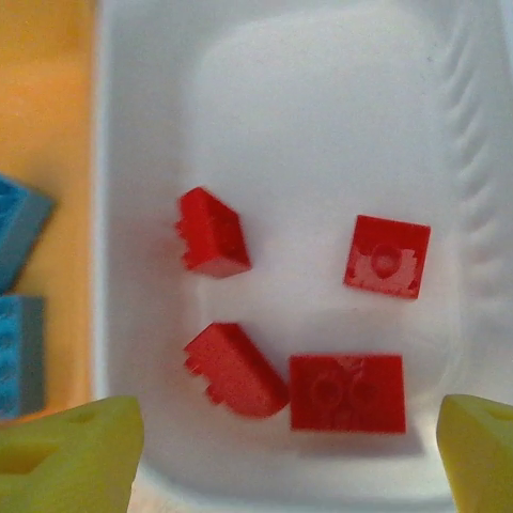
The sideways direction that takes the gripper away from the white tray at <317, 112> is left.
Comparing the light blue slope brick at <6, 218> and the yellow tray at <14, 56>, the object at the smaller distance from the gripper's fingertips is the light blue slope brick.
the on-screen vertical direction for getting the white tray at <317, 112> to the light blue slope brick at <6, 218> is down
